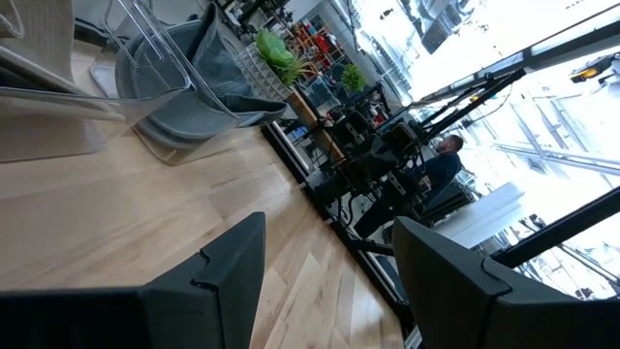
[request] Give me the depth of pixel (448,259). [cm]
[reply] 7.5 cm
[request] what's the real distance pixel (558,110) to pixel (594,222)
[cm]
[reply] 440.3 cm
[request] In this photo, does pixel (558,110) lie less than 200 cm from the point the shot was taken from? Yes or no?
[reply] no
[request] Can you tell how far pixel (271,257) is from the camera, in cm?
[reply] 45.4 cm
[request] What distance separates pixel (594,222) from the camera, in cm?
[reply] 66.6 cm
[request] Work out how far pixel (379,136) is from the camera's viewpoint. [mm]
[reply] 594 mm
